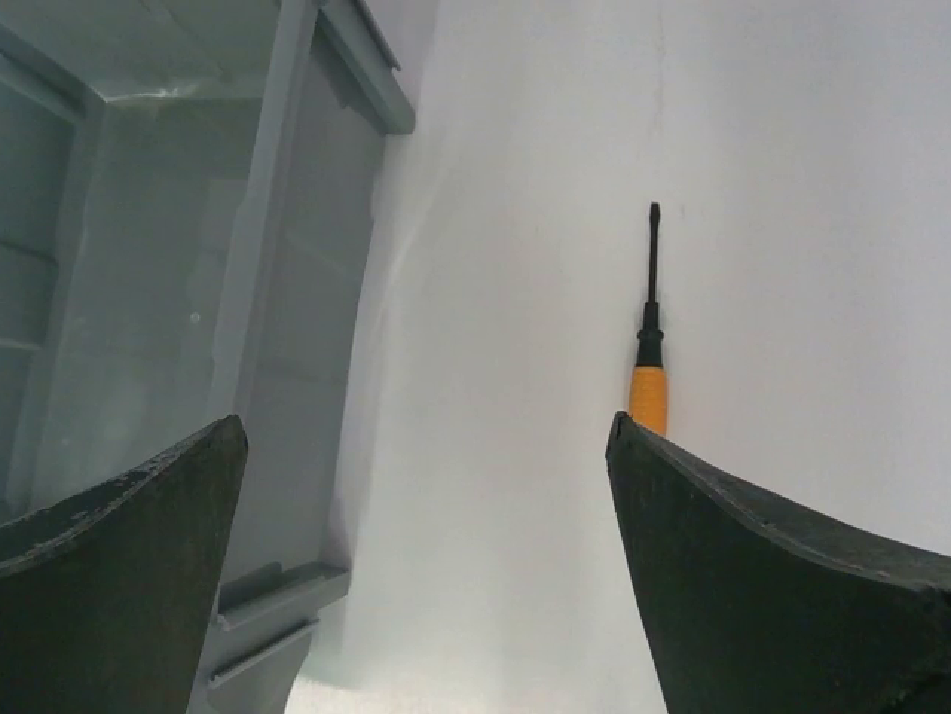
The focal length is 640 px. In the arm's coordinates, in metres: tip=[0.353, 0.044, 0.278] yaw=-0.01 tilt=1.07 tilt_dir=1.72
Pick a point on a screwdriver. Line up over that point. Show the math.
Screwdriver: at (650, 342)
Spot straight below the gripper: (544, 447)
Gap right in the picture ≈ 0.065 m
Gap up in the picture ≈ 0.062 m
Picture right, in the arm's axes = (cos(yaw), sin(yaw)) = (cos(-0.01), sin(-0.01)) = (1.000, -0.010)
Picture up, in the arm's axes = (-sin(yaw), cos(yaw)) = (0.010, 1.000)
Move = gap right × picture right + gap up × picture up = 0.065 × (1.000, -0.010) + 0.062 × (0.010, 1.000) = (0.066, 0.061) m
Goal = tip + move = (0.353, 0.044) + (0.066, 0.061) = (0.419, 0.105) m
Length of the move = √(0.066² + 0.061²) = 0.090 m
Lined up before moving (within 0.02 m)? 0.090 ≥ 0.02, so no
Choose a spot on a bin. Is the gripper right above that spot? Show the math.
Bin: at (153, 253)
Spot straight below the gripper: (544, 447)
Gap right in the picture ≈ -0.296 m
Gap up in the picture ≈ 0.149 m
Picture right, in the arm's axes = (cos(yaw), sin(yaw)) = (cos(-0.01), sin(-0.01)) = (1.000, -0.010)
Picture up, in the arm's axes = (-sin(yaw), cos(yaw)) = (0.010, 1.000)
Move = gap right × picture right + gap up × picture up = -0.296 × (1.000, -0.010) + 0.149 × (0.010, 1.000) = (-0.295, 0.152) m
Goal = tip + move = (0.353, 0.044) + (-0.295, 0.152) = (0.058, 0.196) m
Length of the move = √((-0.295)² + 0.152²) = 0.332 m
Lined up (within 0.02 m)? 0.332 ≥ 0.02, so no
